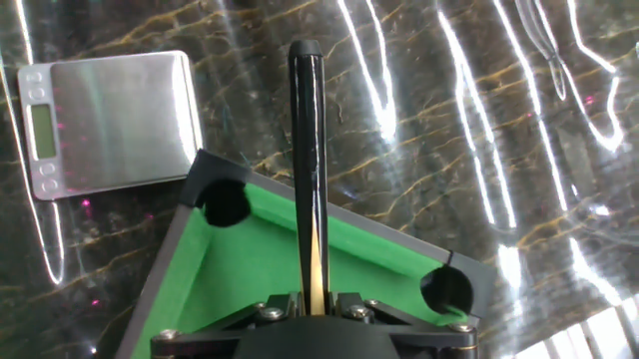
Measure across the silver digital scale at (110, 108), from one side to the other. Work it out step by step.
True size ≈ 10.3 cm
Edges: (103, 58), (120, 188)
Size in pixels = √((120 - 103)² + (188 - 58)²) = 131 px
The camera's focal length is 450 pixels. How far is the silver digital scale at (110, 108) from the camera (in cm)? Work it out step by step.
Depth = focal length · true size / size in pixels = 450 · 10.3 / 131 = 35.4 cm
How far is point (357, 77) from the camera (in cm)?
39.8
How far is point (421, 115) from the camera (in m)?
0.41
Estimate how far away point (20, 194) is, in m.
0.35
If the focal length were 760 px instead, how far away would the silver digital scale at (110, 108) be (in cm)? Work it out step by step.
Depth = focal length · true size / size in pixels = 760 · 10.3 / 131 = 59.8 cm
